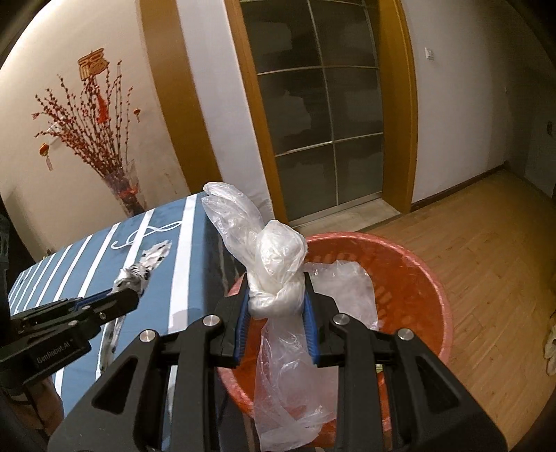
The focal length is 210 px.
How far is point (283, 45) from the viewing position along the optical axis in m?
0.89

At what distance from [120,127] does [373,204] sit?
170.0 cm

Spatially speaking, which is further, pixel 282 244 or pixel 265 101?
pixel 265 101

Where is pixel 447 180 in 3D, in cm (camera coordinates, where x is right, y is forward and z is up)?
(147.1, 141.0, 39.8)

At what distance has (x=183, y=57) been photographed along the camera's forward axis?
0.60 m

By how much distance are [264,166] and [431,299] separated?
88.2 centimetres

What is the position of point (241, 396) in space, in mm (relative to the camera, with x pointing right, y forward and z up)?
(-35, 156, -163)

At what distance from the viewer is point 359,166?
1.45 m

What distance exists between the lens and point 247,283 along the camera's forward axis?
10.7 cm

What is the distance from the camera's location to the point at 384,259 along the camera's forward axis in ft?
0.93

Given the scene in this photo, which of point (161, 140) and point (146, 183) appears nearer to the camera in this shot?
point (161, 140)

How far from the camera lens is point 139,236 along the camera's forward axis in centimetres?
41.6

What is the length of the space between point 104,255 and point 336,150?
1.38 meters

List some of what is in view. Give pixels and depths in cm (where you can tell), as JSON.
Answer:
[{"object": "orange laundry-style basket", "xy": [417, 278], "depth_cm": 23.5}, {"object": "knotted plain clear bag", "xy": [278, 264]}]

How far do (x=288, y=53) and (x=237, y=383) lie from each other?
136.5 cm

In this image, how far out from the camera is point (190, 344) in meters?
0.06

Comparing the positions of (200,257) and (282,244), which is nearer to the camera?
(282,244)

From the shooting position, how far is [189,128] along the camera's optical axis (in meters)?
0.78
